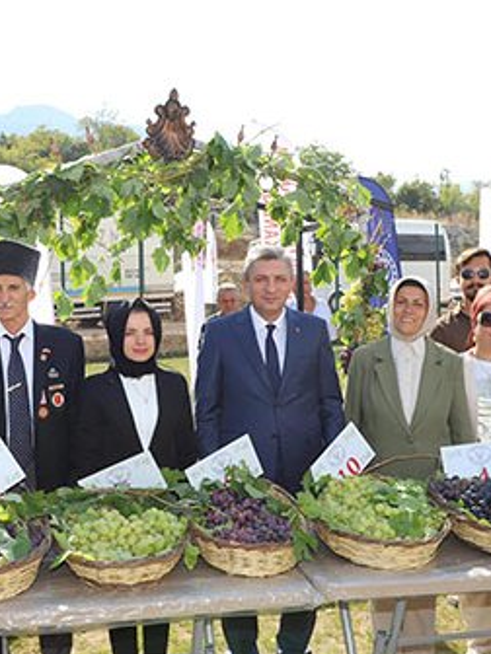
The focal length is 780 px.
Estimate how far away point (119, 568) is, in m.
2.162
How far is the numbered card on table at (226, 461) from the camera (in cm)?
263.9
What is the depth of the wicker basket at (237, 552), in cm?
224.2
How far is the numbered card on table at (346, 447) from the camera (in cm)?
271.5
